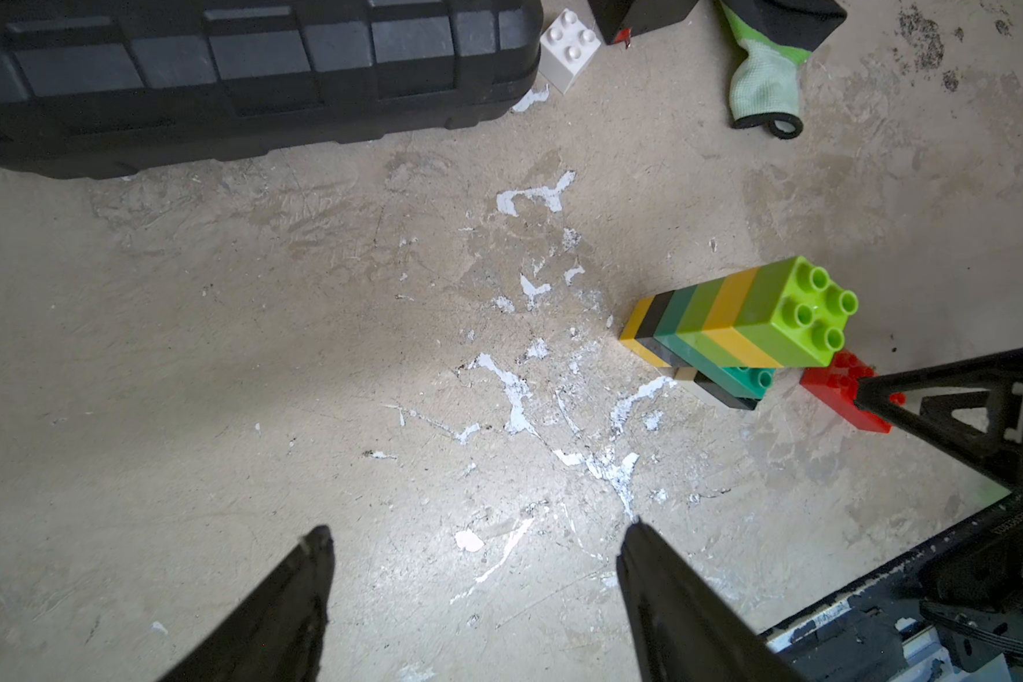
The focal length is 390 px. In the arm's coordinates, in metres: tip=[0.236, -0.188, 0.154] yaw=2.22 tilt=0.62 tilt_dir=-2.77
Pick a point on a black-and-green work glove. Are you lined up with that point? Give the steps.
Black-and-green work glove: pixel (782, 19)
Spot straight below the gripper: (440, 449)
Offset right in the image ≈ 0.249 m
Offset up in the image ≈ 0.289 m
Image right, in the arm's axes = (cos(yaw), sin(yaw)) = (cos(2.22), sin(2.22)) = (-0.605, 0.797)
Image up, in the arm's axes = (-sin(yaw), cos(yaw)) = (-0.797, -0.605)
Move = offset right · image right + offset up · image up = 0.249 · (-0.605, 0.797) + 0.289 · (-0.797, -0.605) = (-0.381, 0.024) m
Target = tip + move = (0.236, -0.188) + (-0.381, 0.024) = (-0.145, -0.164) m
Length of the move = √((-0.381)² + 0.024²) = 0.382 m
Lined up (within 0.02 m)? 0.382 ≥ 0.02, so no
